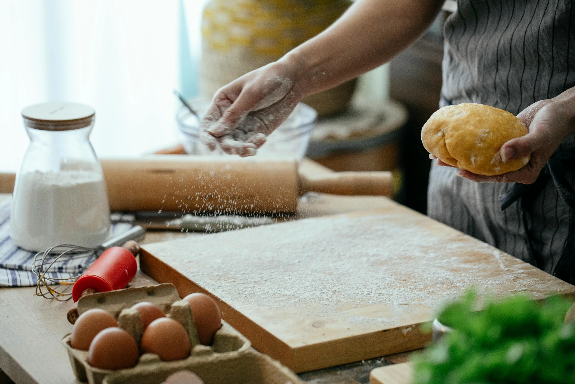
Query: Tell me: the glass mixing bowl or the ball of dough, which is nearer the camera?
Result: The ball of dough, it seems.
Query: Find the depth of the wire whisk. (Unit: mm)
Result: I'd estimate 1098 millimeters.
Query: Can you tell how much farther the camera is from the spot at (311,7) than from the spot at (522,76)? (Unit: mm)
Result: Close to 652 millimeters.
Query: Is the small red rolling pin located at (106,274) less than 700 millimeters from the camera?
Result: no
Query: Relative to the camera, is the spot at (71,74) nearer than the spot at (314,261)?
Result: no
Query: From where this photo was taken, how far away is the glass flour jar? (Unit: mm)
Result: Maybe 1070 millimeters.
